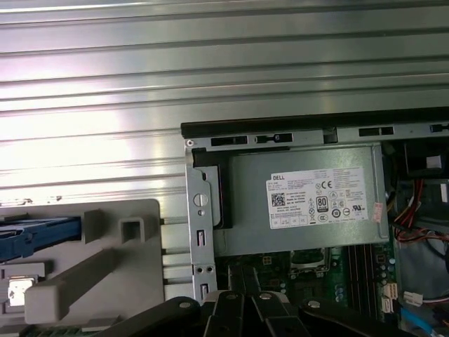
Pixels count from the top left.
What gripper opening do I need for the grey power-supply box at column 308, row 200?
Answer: 3.0 inches.
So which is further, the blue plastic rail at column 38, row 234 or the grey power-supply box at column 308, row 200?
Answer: The blue plastic rail.
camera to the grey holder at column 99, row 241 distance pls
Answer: 14.1 inches.
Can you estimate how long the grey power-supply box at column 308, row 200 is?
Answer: 4.8 inches.
